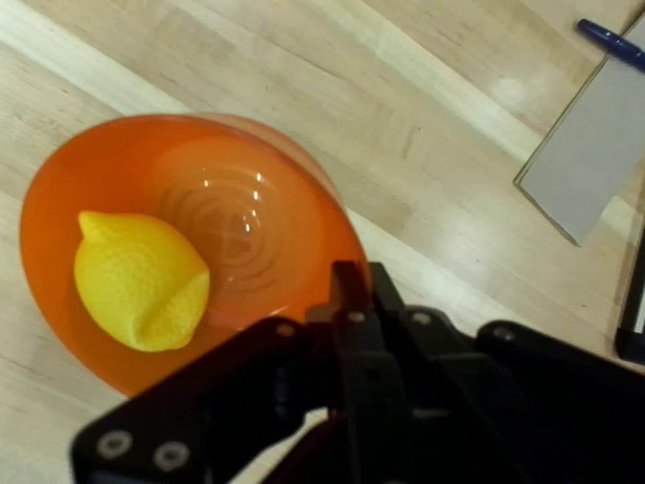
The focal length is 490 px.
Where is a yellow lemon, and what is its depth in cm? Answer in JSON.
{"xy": [142, 283], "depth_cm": 17.5}
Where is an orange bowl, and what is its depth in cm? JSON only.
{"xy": [238, 249], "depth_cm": 20.1}
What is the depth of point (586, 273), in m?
0.417
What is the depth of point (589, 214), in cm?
41.1
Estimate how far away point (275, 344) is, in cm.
11.2
